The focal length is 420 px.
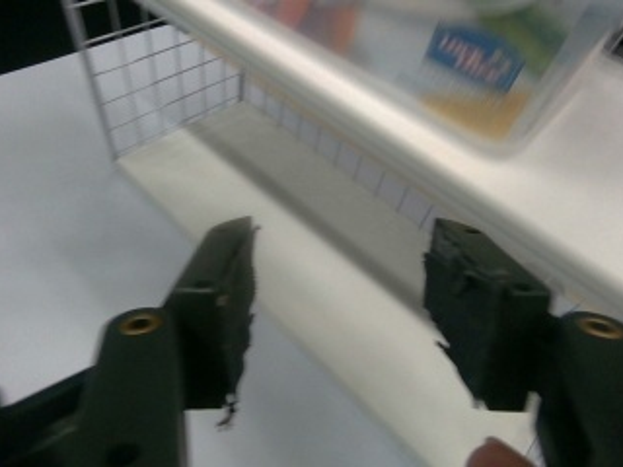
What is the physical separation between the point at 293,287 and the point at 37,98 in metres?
0.349

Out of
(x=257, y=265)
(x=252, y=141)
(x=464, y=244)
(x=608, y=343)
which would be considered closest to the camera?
(x=608, y=343)

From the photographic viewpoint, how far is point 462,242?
0.295ft

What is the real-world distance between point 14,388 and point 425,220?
338 mm

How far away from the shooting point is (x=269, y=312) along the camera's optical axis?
0.313m

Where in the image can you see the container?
(472, 59)

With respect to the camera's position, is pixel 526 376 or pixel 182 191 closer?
pixel 526 376

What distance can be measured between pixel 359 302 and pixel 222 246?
0.250m

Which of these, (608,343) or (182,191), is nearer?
(608,343)

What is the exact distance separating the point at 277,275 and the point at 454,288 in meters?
0.252

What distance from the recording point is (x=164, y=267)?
33.3 cm

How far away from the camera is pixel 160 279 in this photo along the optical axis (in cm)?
32.6

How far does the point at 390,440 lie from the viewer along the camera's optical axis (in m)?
0.273

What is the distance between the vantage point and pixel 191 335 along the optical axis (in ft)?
0.238

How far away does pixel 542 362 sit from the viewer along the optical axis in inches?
2.87

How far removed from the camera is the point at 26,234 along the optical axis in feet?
1.090

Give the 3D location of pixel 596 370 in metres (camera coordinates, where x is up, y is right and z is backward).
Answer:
(-0.019, 0.040, -0.059)

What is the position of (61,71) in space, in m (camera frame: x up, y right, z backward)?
(0.186, -0.286, -0.473)
